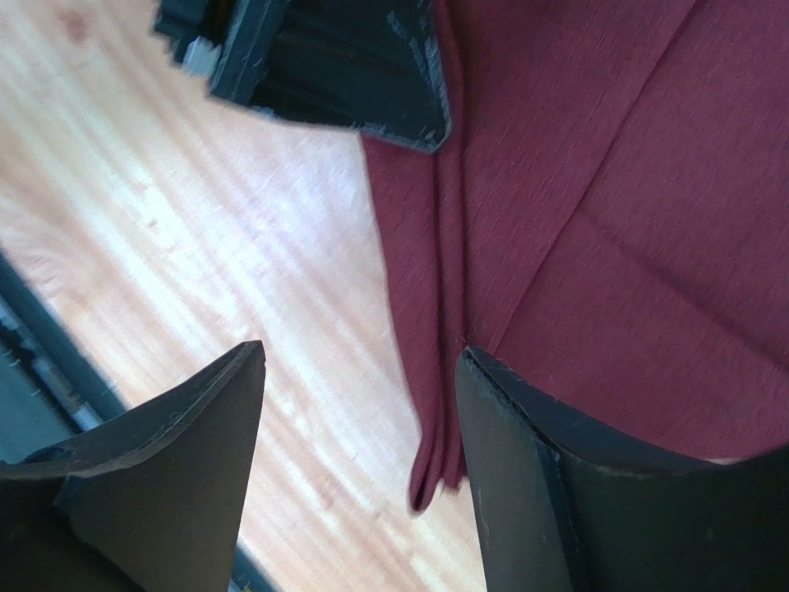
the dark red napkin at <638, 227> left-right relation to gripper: Right
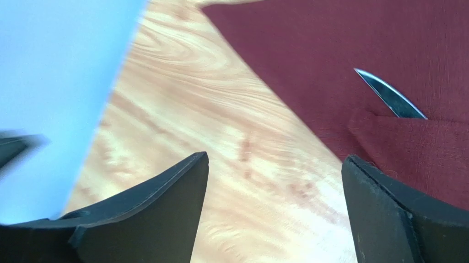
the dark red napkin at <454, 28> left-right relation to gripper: Right
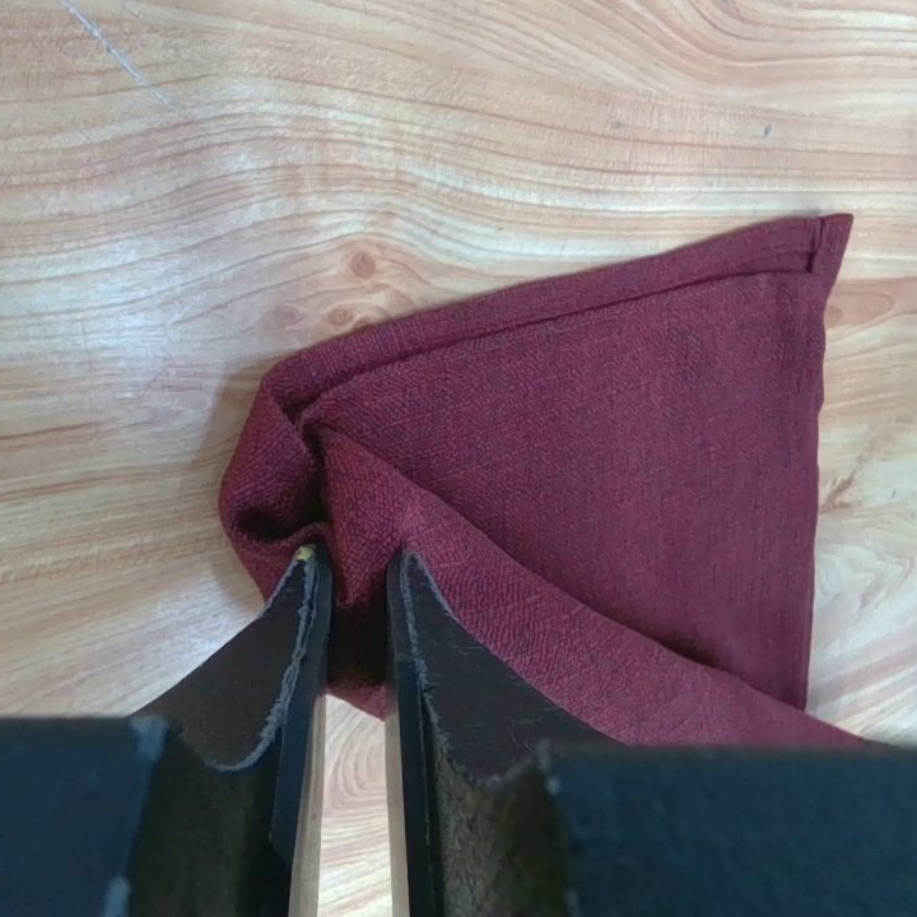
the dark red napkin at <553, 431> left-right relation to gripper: Right
